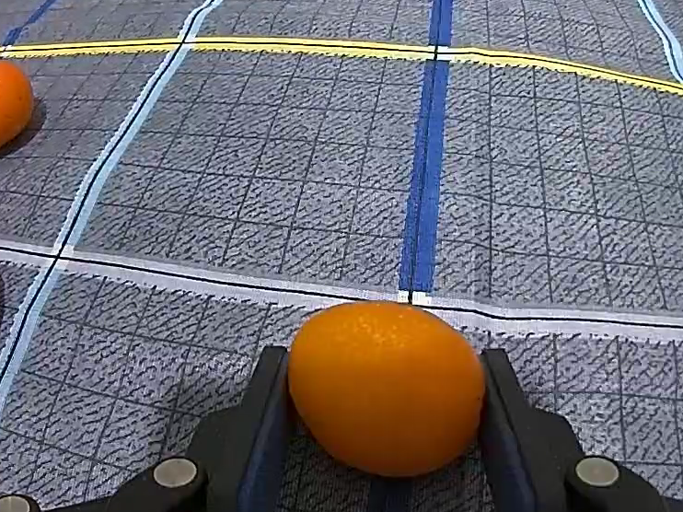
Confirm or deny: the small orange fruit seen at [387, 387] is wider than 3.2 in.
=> no
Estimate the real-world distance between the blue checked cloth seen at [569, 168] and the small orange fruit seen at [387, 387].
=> 4.1 in
